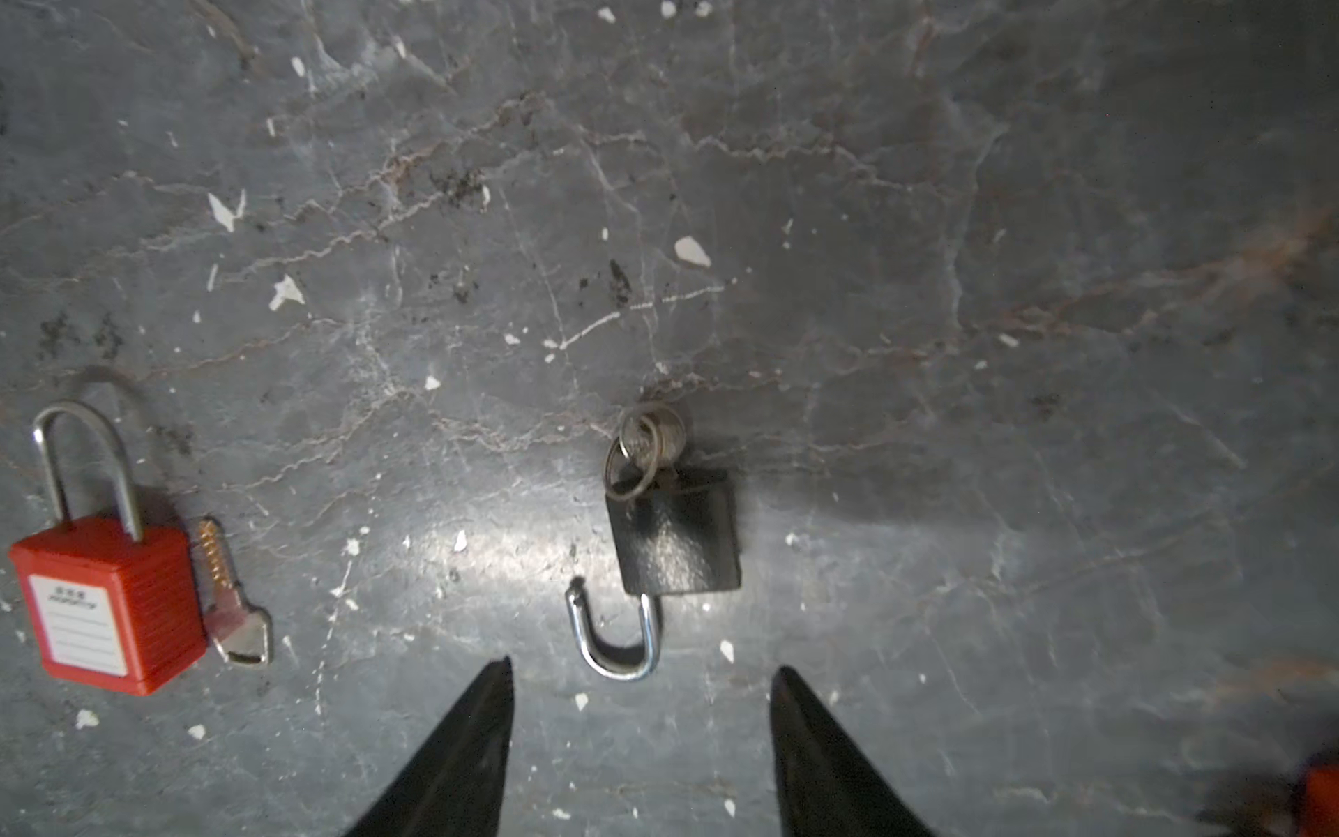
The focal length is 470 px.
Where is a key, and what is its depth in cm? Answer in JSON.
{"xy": [239, 629], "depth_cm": 16.0}
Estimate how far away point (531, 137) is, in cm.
11.1
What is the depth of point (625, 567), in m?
0.12
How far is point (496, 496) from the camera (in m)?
0.14
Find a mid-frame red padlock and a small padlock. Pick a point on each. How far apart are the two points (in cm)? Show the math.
Mid-frame red padlock: at (109, 582), depth ~ 13.9 cm
Small padlock: at (671, 510), depth ~ 11.8 cm
Offset across the image ~ 16.6 cm
Depth offset = 13.9 - 11.8 = 2.1 cm
Distance = sqrt(offset across the image**2 + depth offset**2) = sqrt(16.6**2 + 2.1**2) = 16.7 cm
